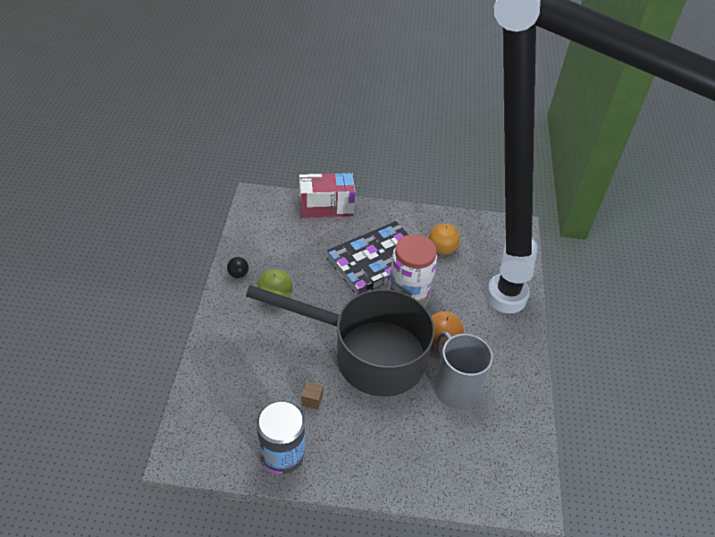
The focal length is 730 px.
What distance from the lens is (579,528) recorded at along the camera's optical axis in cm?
209.6

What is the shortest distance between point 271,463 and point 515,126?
0.652 m

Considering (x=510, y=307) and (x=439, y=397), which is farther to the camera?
(x=510, y=307)

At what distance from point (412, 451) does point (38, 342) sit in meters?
1.656

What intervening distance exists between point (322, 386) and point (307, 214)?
444 mm

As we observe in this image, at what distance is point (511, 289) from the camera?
1.397 metres

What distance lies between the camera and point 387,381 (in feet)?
4.103

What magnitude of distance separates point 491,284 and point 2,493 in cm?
154.6

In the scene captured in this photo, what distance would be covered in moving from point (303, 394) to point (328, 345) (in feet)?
0.446

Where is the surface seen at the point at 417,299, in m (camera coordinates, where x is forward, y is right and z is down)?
(1.376, 0.114, 0.058)

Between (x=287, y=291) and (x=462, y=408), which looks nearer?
(x=462, y=408)

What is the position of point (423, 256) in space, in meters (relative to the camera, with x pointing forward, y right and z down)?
(1.316, 0.119, -0.022)

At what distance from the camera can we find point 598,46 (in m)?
0.992

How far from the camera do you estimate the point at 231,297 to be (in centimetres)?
141.7

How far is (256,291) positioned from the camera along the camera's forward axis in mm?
1273

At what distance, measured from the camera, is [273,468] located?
3.822 feet

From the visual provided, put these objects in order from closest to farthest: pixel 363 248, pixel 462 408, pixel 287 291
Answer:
pixel 462 408, pixel 287 291, pixel 363 248

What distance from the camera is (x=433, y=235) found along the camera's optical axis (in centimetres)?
149.1

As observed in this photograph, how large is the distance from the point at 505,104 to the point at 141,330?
1.716 m

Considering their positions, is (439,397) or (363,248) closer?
(439,397)

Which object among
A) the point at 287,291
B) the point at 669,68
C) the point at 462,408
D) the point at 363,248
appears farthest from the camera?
the point at 363,248

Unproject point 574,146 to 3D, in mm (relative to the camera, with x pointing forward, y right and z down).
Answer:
(2822, 839, -472)

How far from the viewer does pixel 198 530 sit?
2.032 meters
